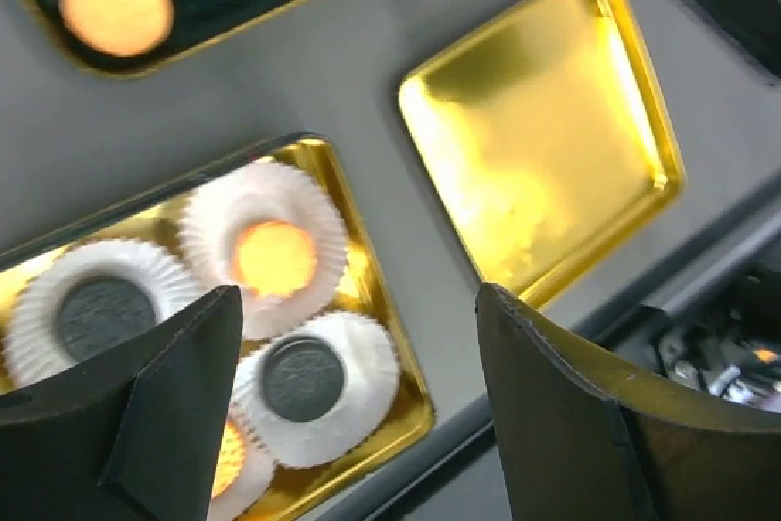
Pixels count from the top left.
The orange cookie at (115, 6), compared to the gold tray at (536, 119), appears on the left side in the image.
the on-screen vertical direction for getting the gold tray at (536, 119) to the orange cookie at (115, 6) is up
